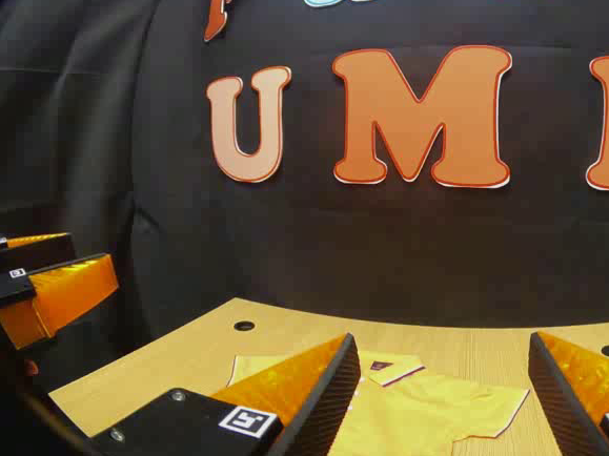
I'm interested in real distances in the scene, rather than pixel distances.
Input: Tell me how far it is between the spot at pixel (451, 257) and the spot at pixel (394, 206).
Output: 17.0 centimeters
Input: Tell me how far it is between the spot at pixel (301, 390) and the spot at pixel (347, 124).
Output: 62.2 centimeters
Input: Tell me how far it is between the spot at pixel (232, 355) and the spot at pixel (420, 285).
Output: 44.8 centimeters
